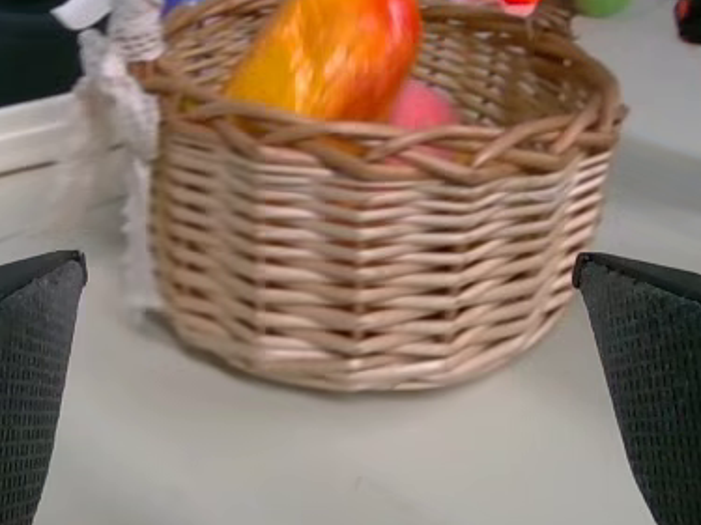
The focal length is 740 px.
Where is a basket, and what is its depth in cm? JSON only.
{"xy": [333, 255], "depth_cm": 21.4}
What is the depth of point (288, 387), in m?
0.269
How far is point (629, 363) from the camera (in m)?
0.090
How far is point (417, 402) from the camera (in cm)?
26.2
